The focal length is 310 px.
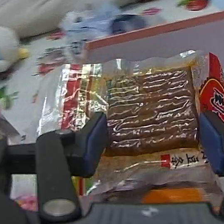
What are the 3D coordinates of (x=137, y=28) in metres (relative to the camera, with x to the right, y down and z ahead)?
(0.047, -0.160, 0.576)

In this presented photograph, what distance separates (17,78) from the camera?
70.0cm

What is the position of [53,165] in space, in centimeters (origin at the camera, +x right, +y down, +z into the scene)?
(-1.6, 1.5, 8.2)

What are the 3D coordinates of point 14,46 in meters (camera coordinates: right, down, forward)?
(-0.237, -0.146, 0.707)

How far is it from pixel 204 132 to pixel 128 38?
0.400 m

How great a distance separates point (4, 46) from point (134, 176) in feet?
2.055

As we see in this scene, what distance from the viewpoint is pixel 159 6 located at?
77.9cm

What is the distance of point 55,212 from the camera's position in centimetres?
6.3

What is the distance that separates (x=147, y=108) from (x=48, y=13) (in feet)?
2.322

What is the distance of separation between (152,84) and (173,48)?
370mm

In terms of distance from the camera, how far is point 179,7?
0.745m

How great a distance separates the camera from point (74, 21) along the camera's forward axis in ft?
2.522

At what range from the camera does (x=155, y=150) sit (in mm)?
145

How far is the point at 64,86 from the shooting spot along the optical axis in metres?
0.174

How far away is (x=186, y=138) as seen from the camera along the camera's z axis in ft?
0.466

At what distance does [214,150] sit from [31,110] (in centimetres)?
52.9

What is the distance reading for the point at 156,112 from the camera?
0.503ft

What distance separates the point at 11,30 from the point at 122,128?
2.366ft
